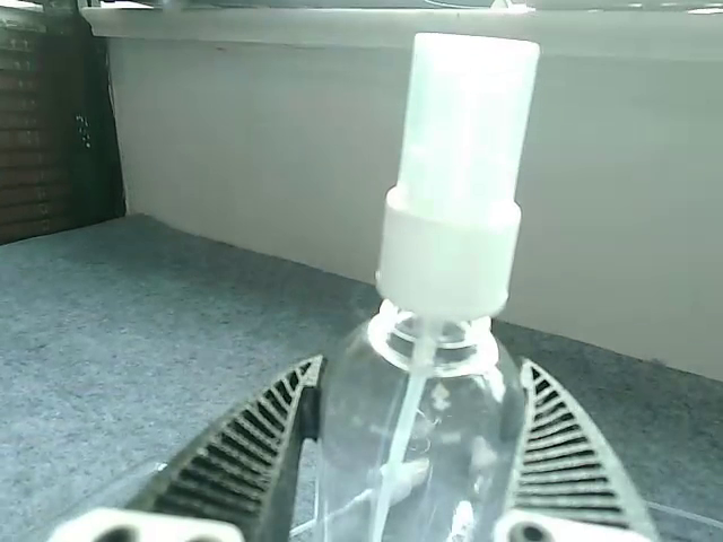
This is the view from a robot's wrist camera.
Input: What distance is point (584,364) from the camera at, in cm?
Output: 43.1
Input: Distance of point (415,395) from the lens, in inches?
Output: 3.8
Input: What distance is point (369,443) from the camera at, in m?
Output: 0.099
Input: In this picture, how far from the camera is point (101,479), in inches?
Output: 11.4
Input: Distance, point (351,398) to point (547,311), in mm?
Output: 407
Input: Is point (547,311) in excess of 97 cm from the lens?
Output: no
